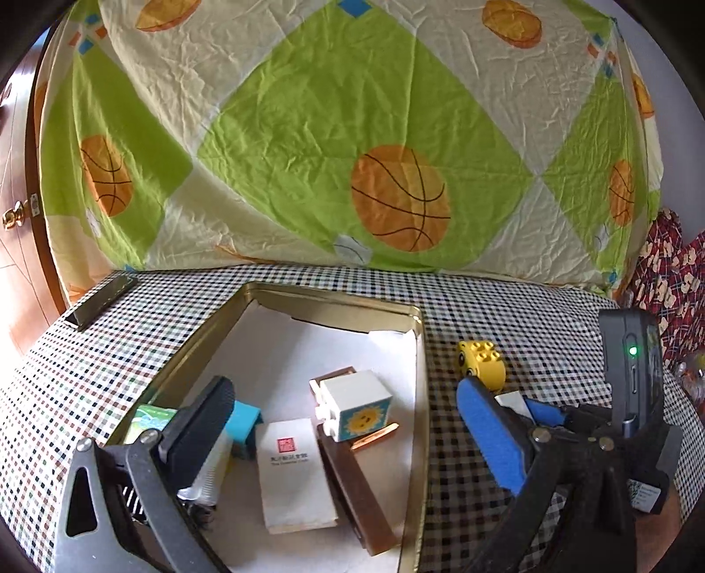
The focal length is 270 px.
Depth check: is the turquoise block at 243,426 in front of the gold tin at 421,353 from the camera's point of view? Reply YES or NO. YES
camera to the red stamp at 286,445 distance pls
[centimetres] 15.4
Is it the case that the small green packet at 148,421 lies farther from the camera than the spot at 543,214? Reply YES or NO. NO
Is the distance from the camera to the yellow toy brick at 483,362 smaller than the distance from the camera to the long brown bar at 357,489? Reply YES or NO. NO
